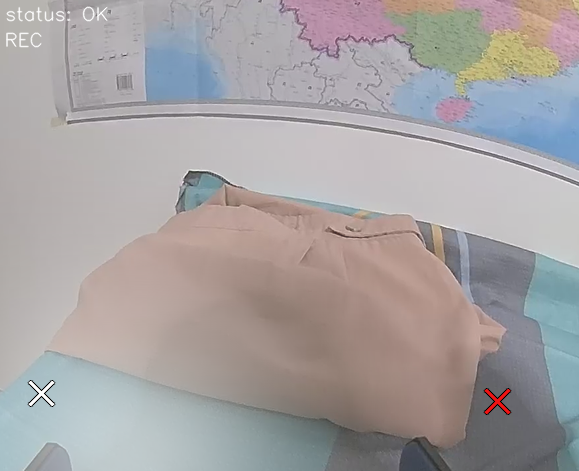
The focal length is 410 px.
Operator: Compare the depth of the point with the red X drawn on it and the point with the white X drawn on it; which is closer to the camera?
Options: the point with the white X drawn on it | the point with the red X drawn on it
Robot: the point with the white X drawn on it
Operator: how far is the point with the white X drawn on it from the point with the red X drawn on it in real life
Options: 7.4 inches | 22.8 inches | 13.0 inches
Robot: 13.0 inches
